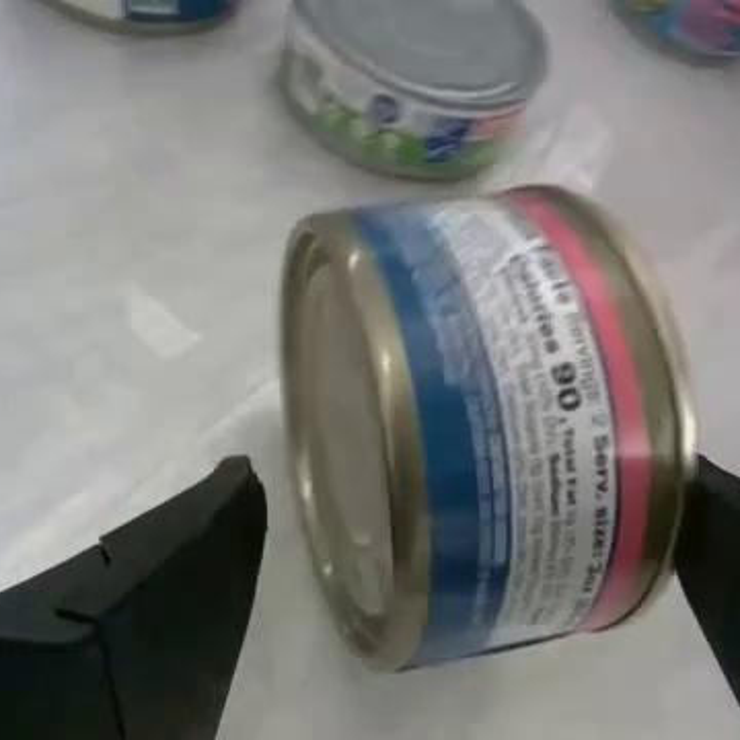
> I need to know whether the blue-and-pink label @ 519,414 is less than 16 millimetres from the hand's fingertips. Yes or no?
no
